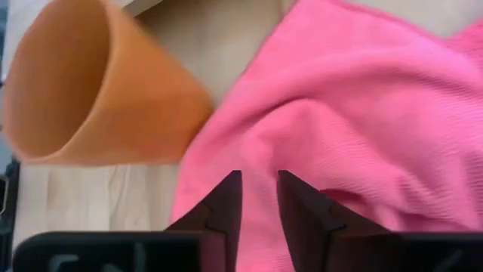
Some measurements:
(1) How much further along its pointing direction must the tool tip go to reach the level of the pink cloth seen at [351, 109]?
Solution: Around 3.1 centimeters forward.
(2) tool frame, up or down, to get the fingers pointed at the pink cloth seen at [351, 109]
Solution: Move up.
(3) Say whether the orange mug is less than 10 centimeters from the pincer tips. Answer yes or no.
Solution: Yes.
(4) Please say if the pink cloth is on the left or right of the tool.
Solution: I'm going with right.
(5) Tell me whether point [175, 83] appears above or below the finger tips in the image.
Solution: Point [175, 83] appears above the finger tips in the image.
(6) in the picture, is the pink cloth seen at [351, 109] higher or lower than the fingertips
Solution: The pink cloth seen at [351, 109] is higher in the picture.
